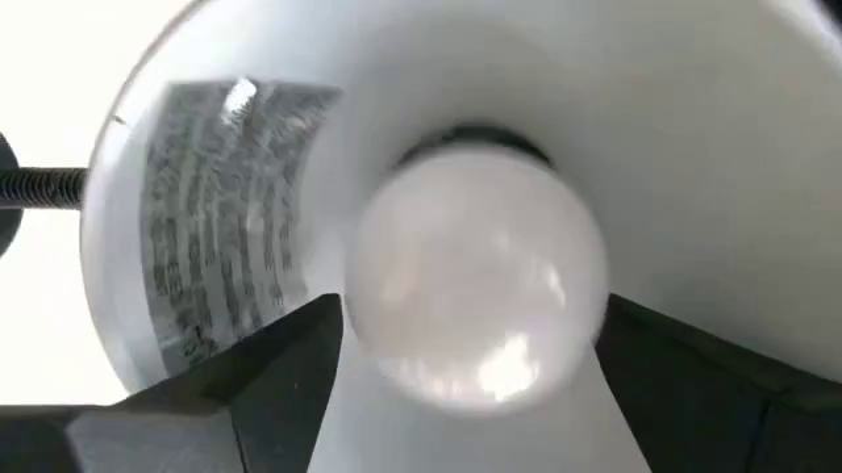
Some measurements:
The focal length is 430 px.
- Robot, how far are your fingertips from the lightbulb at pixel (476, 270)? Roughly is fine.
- The fingertips are 0.03 m from the lightbulb at pixel (476, 270).
